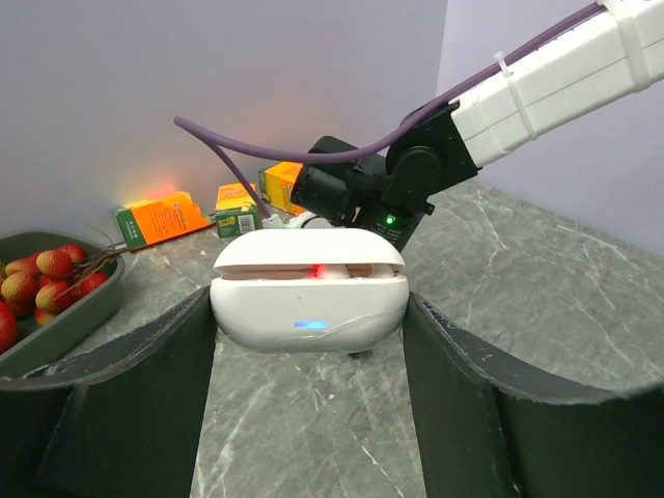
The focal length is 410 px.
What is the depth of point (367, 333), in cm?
13.4
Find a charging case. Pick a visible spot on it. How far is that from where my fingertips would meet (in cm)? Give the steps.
Where the fingertips would meet: pixel (314, 300), depth ~ 14.9 cm
Charging case: pixel (316, 289), depth ~ 13.0 cm
Ahead = object depth - fingertip depth = 13.0 - 14.9 = -1.9 cm
Right of the fingertips ~ 0.2 cm
Down from the fingertips ~ -0.5 cm
Total distance = sqrt(ahead**2 + right**2 + down**2) = sqrt((-1.9)**2 + 0.2**2 + (-0.5)**2) = 2.0 cm
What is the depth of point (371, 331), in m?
0.134
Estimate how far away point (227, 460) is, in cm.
39.1
